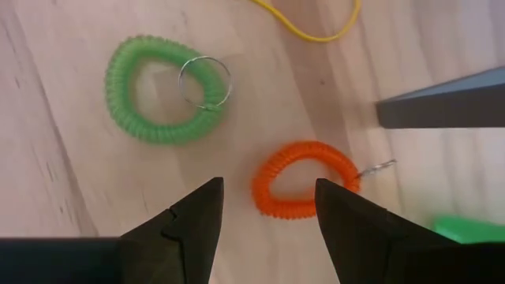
The vertical direction in the picture that takes the green coil wristband @ (163, 99) to the orange coil wristband @ (303, 181) is down.
Best lateral move for the gripper to line up with the orange coil wristband @ (303, 181): right.
To sit at the horizontal centre of the frame, the green coil wristband @ (163, 99) should move right.
